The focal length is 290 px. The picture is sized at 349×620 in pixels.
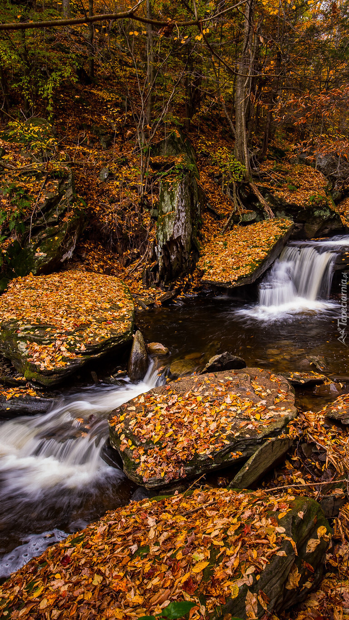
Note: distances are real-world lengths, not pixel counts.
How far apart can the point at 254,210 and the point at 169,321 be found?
23.7 ft

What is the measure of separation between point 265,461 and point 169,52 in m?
13.0

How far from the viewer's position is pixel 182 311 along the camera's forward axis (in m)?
9.82

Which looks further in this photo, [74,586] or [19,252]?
[19,252]

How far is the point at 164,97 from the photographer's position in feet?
44.6

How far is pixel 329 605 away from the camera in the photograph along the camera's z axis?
2.30 m

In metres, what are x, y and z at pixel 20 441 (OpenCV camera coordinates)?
(-2.72, 2.33, 5.20)

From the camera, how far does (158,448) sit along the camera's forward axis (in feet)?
13.1

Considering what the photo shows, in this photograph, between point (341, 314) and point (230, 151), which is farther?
point (230, 151)

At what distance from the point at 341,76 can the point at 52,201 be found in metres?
11.7

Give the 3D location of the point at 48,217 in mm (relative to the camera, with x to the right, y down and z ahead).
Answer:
(-3902, -2849, 9086)

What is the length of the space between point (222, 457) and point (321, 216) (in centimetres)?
1248

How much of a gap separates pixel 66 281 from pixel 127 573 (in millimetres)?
7252

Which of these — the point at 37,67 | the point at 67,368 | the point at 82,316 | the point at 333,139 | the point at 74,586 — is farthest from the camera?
the point at 333,139

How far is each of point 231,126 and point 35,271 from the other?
493 inches

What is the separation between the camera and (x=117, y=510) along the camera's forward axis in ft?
12.5

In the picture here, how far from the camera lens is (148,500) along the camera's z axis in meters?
3.66

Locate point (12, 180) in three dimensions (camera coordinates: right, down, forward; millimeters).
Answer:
(-4876, -3904, 8867)

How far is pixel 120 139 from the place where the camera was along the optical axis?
12.6 m

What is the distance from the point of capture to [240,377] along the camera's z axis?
5082 millimetres

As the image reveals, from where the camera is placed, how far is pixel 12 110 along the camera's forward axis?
11734 mm

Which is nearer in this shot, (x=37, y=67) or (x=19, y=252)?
(x=19, y=252)

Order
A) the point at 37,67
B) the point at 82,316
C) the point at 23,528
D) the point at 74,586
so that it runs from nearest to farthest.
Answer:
1. the point at 74,586
2. the point at 23,528
3. the point at 82,316
4. the point at 37,67
